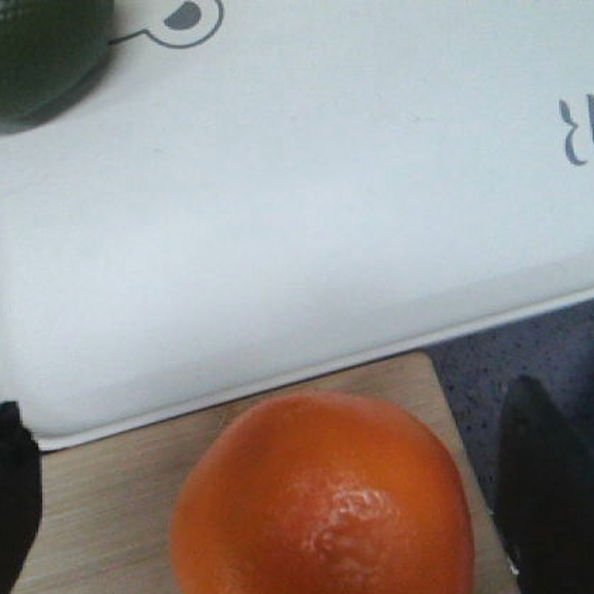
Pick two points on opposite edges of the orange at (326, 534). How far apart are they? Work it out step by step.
Physical span ~ 7.2 cm
Endpoints: (171, 534), (471, 534)
Span in pixels = 471 - 171 = 300 px
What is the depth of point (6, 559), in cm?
9.3
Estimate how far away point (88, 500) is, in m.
0.21
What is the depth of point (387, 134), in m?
0.28
